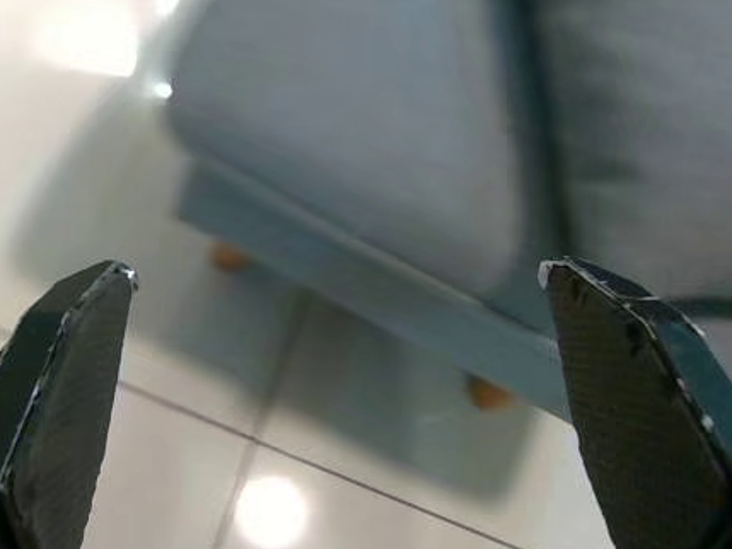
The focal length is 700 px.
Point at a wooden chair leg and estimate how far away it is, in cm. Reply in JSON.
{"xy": [483, 398], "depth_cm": 84.6}
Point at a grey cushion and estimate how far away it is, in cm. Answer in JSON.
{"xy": [691, 150], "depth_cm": 44.0}
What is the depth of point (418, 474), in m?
0.817
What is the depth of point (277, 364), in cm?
85.9
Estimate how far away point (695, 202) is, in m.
0.431
